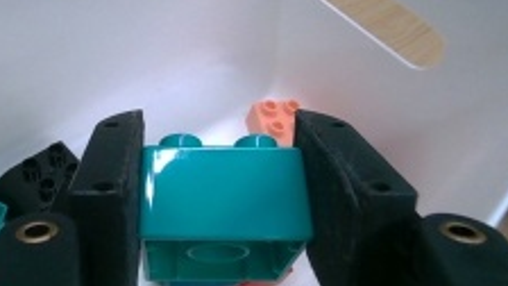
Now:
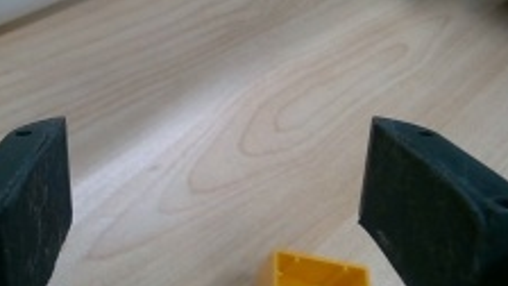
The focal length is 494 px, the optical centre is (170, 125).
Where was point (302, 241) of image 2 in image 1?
out of view
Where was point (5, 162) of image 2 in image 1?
on the gripper
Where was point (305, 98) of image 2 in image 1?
out of view
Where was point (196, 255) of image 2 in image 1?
out of view
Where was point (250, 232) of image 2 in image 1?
out of view
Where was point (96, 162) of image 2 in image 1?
out of view
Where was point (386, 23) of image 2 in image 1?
out of view
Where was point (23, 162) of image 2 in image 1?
on the gripper
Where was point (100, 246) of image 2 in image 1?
out of view
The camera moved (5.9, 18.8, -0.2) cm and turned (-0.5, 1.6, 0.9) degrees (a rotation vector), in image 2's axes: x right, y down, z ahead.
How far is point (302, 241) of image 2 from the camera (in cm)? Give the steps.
In image 1: out of view, so can't triangulate
Estimated depth ≈ 18.4 cm
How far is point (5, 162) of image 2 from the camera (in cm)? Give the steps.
In image 1: it moves with the camera, so can't triangulate
Estimated depth ≈ 8.3 cm
